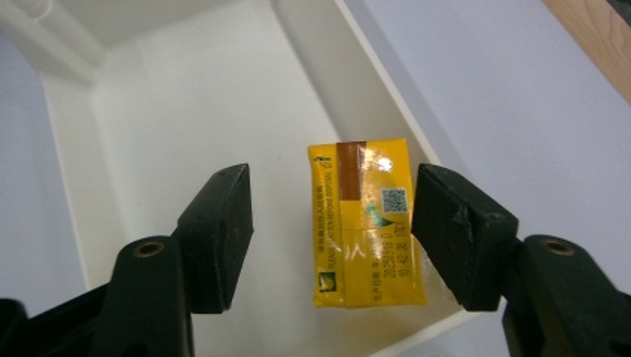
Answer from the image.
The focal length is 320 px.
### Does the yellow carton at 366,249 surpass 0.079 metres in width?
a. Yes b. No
b

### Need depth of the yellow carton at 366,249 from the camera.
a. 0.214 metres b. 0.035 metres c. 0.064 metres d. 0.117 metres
d

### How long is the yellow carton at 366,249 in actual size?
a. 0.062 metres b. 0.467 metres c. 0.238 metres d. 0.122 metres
a

